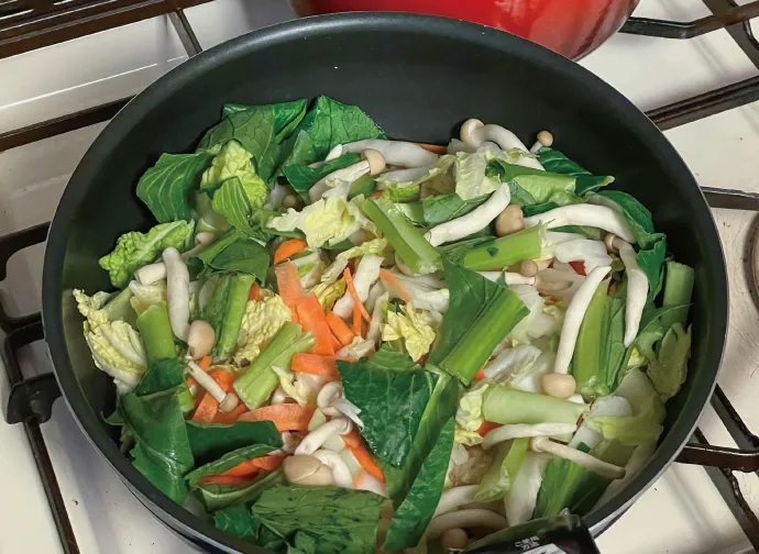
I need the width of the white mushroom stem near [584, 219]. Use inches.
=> 0.4 inches
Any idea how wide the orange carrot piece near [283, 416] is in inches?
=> 0.5 inches
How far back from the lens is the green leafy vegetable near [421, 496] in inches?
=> 18.9 inches
